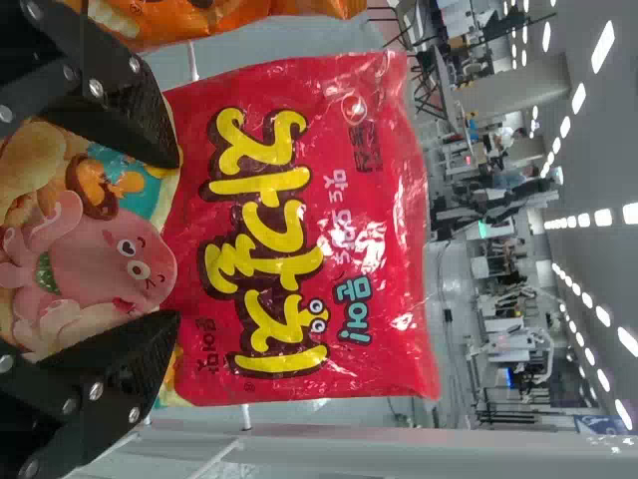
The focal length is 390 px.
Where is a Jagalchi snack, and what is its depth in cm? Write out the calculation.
Position in the image: (295, 227)
Edge pixels: (288, 59), (299, 398)
Span in the image = √((299 − 288)² + (398 − 59)²) = 339 px
Physical span ≈ 14.8 cm
Depth = focal length × physical span / span in the image = 390 × 14.8 / 339 = 17.0 cm
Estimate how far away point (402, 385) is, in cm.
16.8
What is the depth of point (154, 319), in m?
0.156
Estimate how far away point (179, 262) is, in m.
0.169
